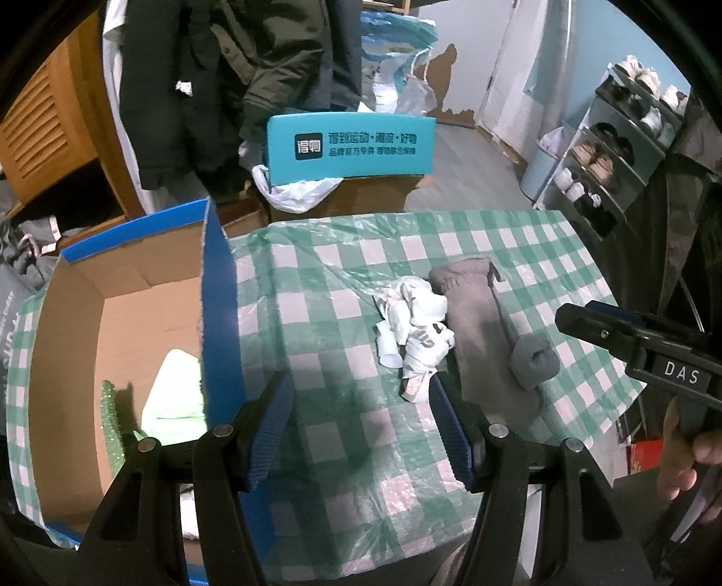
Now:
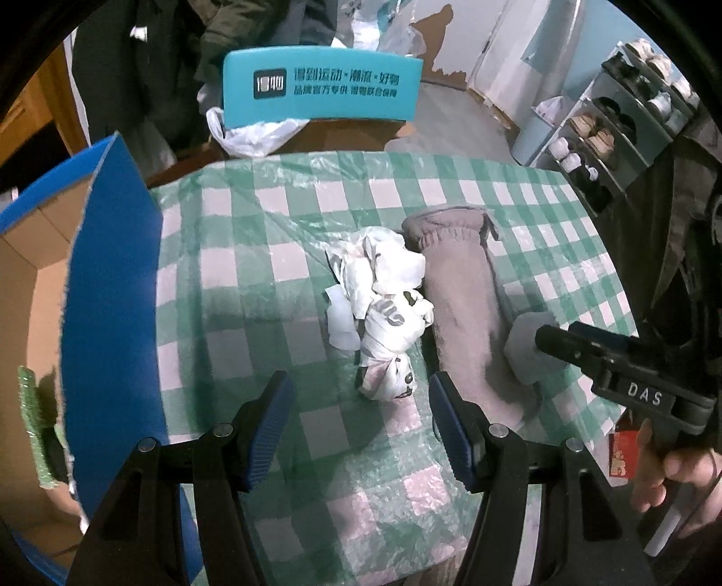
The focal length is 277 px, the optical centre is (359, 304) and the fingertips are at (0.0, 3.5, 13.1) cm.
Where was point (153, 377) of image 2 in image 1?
[242, 389]
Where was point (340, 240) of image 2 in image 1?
[382, 287]
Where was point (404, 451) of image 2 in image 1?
[437, 442]
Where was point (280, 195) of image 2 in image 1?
[334, 251]
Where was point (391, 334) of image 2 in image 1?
[425, 353]
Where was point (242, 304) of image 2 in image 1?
[314, 335]
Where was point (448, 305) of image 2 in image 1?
[465, 332]
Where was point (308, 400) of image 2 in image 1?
[365, 404]
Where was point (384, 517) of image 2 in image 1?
[423, 494]
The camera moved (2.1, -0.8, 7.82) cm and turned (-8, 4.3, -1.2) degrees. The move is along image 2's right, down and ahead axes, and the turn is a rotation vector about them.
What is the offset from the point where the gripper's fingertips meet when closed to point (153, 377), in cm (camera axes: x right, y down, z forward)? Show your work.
In image 1: (242, 389)
Lens distortion: too large to triangulate
Depth by eye ≈ 15.5 cm
Right of the camera ≈ -14.9 cm
Down from the camera ≈ 5.3 cm
Offset = (right, down, depth) - fingertips = (-14.9, 5.3, 15.5) - (0.0, 3.5, 13.1) = (-14.9, 1.8, 2.4) cm
Between the fingers? no
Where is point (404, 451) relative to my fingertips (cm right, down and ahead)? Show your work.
In image 1: (437, 442)
Lens distortion: too large to triangulate
Depth by eye ≈ 18.6 cm
Right of the camera ≈ 3.4 cm
Down from the camera ≈ 11.1 cm
Offset = (right, down, depth) - fingertips = (3.4, 11.1, 18.6) - (0.0, 3.5, 13.1) = (3.4, 7.6, 5.5) cm
Between the fingers? no
